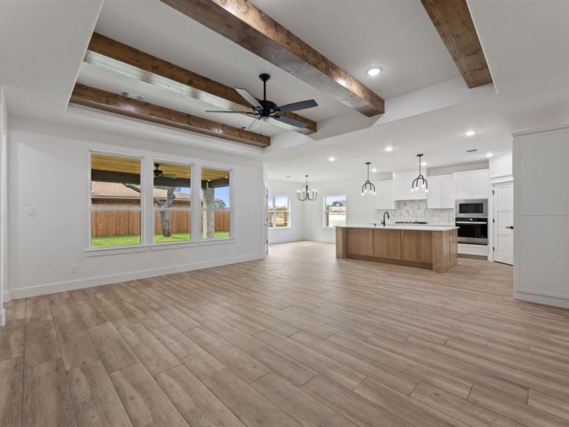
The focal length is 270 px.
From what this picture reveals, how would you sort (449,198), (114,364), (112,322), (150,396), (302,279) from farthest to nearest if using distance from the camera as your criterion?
(449,198) > (302,279) > (112,322) > (114,364) > (150,396)

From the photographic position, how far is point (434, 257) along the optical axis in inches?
216

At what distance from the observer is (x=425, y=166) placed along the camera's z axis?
8066 millimetres

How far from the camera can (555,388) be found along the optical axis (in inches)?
70.8

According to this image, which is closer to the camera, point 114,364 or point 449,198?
point 114,364

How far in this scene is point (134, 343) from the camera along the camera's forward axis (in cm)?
265

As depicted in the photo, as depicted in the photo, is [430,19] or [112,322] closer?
[430,19]

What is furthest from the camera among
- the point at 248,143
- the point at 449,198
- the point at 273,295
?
the point at 449,198

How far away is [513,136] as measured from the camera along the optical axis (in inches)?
143

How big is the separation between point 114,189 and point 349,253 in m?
5.58

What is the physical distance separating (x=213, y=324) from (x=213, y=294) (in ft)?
3.92

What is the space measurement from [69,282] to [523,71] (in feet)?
22.4

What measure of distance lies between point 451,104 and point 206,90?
10.8 feet

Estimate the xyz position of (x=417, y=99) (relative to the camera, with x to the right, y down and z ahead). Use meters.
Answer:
(1.95, -1.66, 3.83)

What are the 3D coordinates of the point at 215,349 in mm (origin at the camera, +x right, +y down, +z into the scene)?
(-624, 1239, 2481)

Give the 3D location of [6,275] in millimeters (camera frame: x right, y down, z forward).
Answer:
(-4018, 893, 4097)

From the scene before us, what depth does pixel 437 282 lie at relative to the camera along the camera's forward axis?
4.61m

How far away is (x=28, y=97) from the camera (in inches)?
140

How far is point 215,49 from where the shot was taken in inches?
117

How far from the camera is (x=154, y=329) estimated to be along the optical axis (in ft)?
9.71

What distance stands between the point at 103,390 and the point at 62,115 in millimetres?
4090

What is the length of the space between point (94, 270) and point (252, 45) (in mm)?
4581

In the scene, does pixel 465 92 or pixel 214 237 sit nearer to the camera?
pixel 465 92
